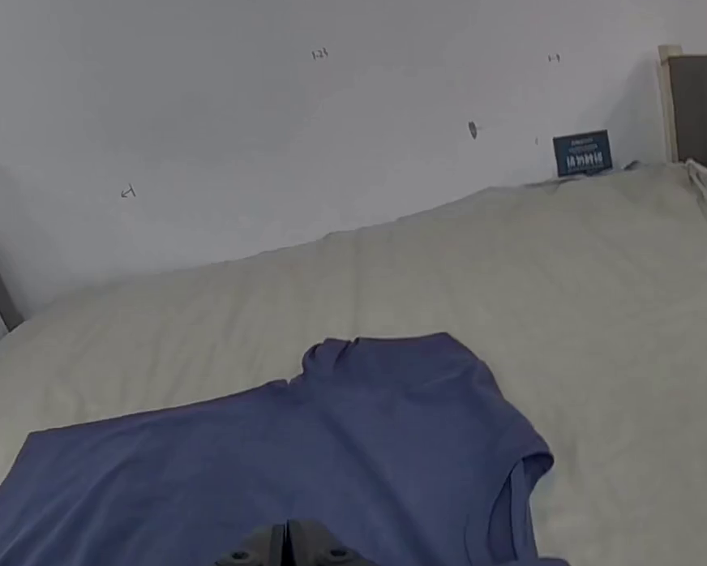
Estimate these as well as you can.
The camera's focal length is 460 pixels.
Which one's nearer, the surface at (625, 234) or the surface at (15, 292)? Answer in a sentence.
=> Between the surface at (625, 234) and the surface at (15, 292), the one closer to the camera is the surface at (625, 234).
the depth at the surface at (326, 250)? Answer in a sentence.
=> The range from the camera to the surface at (326, 250) is 103.7 centimeters.
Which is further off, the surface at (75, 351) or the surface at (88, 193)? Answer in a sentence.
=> Between the surface at (75, 351) and the surface at (88, 193), the more distant from the lens is the surface at (88, 193).
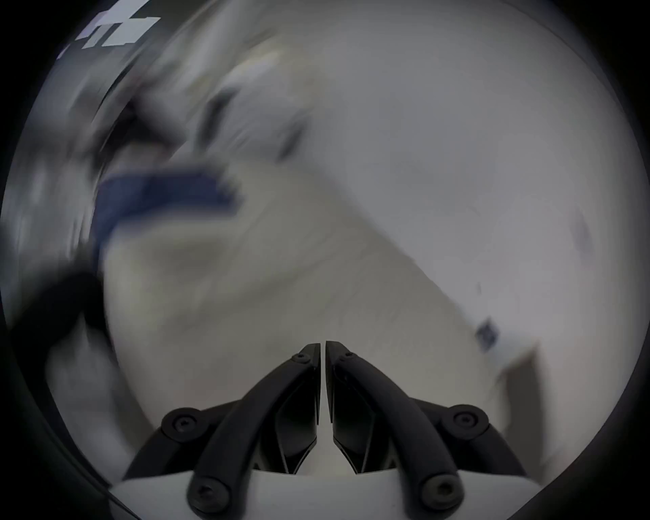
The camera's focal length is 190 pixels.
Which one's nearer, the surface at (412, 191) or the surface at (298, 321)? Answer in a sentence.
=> Between the surface at (412, 191) and the surface at (298, 321), the one closer to the camera is the surface at (298, 321).
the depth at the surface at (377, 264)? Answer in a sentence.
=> The range from the camera to the surface at (377, 264) is 60.3 centimeters.
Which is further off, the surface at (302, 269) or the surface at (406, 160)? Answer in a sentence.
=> Between the surface at (302, 269) and the surface at (406, 160), the more distant from the lens is the surface at (406, 160).
